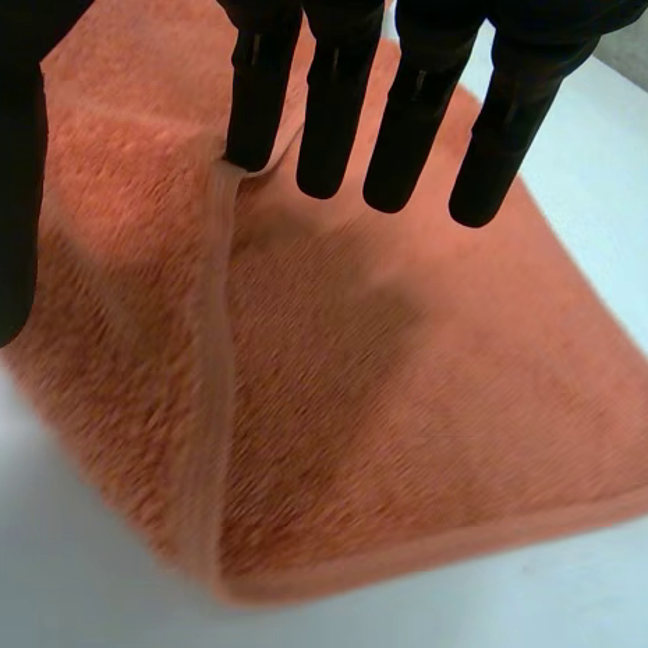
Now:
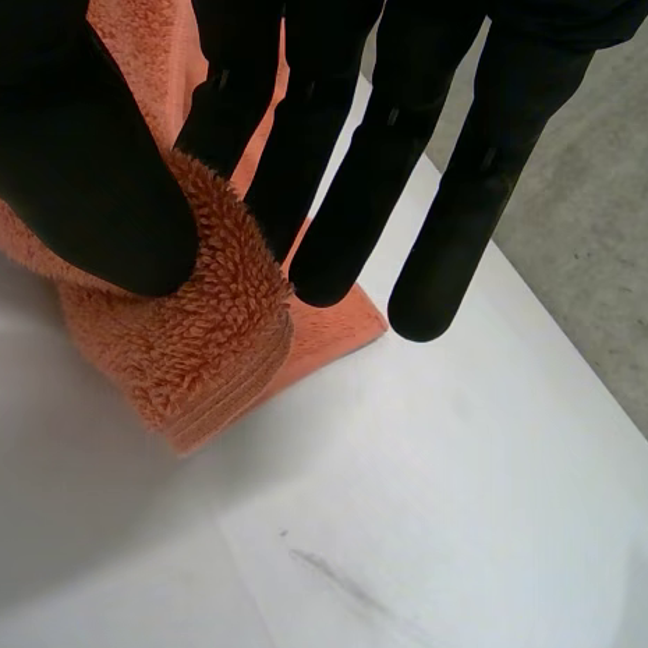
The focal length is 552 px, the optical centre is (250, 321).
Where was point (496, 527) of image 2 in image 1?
[576, 225]
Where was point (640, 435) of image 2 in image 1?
out of view
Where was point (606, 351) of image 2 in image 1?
out of view
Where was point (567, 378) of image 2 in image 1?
[629, 109]
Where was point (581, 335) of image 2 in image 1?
[638, 68]
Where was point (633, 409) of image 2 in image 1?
out of view
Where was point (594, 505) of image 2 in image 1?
out of view
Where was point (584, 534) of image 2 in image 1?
out of view
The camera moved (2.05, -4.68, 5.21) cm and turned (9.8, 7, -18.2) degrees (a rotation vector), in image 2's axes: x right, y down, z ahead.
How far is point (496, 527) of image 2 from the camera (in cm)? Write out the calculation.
Match in image 1: (576, 225)
Lens distortion: small
Corrected for the turn = (576, 225) rotated by (-9.8, -7, 18.2) degrees = (490, 411)
Disparity in y = 411 − 527 = -116 px
Pixels from centre = 411 − 321 = 90 px
Depth = (focal length × move down − pixels from centre × move ahead) ÷ disparity = (552 × (-4.68) − 90 × 5.21) ÷ (-116) = (-2583.36 − 468.9) ÷ (-116) = -3052.26 ÷ (-116) = 26.3 cm
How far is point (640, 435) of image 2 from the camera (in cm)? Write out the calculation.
Match in image 1: out of view, so can't triangulate
Depth by eye ≈ 53.4 cm
